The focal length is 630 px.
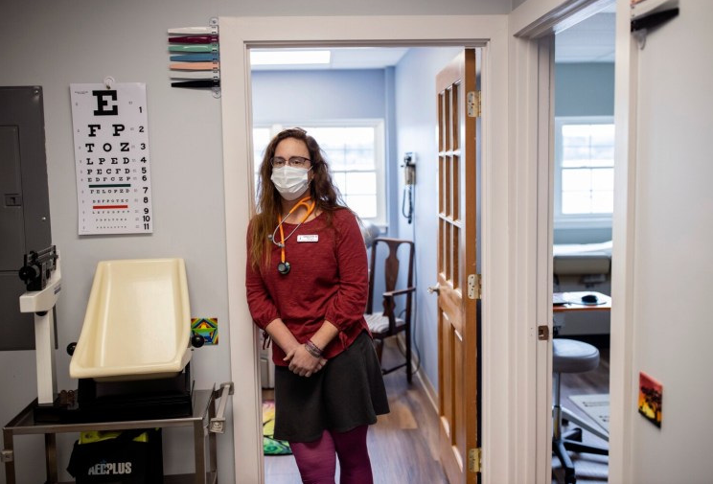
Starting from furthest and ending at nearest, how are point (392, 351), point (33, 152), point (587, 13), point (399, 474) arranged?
point (392, 351) → point (399, 474) → point (33, 152) → point (587, 13)

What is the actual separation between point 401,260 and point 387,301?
926 millimetres

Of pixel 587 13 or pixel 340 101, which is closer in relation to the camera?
pixel 587 13

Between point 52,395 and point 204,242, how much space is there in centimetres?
71

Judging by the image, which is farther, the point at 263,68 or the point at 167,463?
the point at 263,68

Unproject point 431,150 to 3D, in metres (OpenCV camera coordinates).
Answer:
(0.49, -0.59, 4.06)

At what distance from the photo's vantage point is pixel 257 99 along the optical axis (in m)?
5.90

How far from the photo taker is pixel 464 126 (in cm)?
245

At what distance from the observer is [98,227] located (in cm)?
228

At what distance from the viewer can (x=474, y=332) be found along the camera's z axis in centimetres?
251

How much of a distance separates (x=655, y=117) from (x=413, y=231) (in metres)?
3.60

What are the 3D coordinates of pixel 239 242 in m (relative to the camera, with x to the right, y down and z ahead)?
(-0.43, 0.00, 2.31)

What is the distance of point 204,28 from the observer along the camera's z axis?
2.24m

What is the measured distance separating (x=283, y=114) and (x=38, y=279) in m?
4.17

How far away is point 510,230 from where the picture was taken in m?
2.36

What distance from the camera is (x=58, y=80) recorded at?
7.34ft

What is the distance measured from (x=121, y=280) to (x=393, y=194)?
403cm

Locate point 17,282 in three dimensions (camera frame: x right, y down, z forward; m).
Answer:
(-1.24, 0.15, 2.31)

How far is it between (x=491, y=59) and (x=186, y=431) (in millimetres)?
1798

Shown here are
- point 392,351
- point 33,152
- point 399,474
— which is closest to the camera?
point 33,152

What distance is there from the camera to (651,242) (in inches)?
57.6

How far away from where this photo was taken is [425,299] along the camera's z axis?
4.44 metres

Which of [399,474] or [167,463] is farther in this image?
[399,474]
